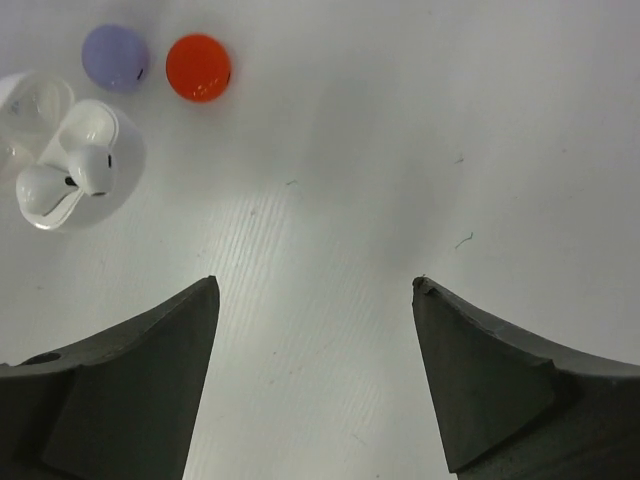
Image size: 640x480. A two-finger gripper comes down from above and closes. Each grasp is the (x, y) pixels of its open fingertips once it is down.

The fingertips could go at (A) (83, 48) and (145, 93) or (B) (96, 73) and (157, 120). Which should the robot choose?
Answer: A

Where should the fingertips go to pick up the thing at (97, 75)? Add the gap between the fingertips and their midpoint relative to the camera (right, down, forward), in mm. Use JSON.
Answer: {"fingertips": [[101, 100], [139, 18]], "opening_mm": 71, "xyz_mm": [-159, -144, 307]}

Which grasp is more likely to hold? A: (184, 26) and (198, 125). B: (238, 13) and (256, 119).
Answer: A

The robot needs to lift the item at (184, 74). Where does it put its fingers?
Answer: [[178, 110], [231, 34]]

